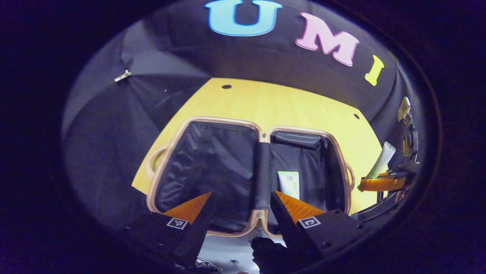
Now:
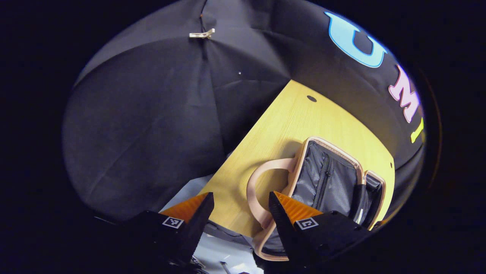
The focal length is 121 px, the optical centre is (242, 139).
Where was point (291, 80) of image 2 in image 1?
[211, 78]
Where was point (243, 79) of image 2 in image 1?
[170, 94]
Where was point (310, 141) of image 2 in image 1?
[190, 122]
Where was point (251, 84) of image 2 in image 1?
[177, 96]
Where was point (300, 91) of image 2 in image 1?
[216, 85]
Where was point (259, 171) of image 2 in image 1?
[158, 153]
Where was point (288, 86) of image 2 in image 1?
[205, 85]
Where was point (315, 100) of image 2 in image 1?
[230, 87]
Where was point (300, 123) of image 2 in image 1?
[208, 112]
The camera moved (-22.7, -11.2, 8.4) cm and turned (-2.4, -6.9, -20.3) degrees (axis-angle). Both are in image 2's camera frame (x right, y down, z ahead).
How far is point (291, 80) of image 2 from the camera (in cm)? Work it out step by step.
In image 1: (211, 78)
Lens distortion: too large to triangulate
Depth ≈ 56.5 cm
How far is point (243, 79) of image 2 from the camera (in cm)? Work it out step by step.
In image 1: (170, 94)
Lens distortion: too large to triangulate
Depth ≈ 50.4 cm
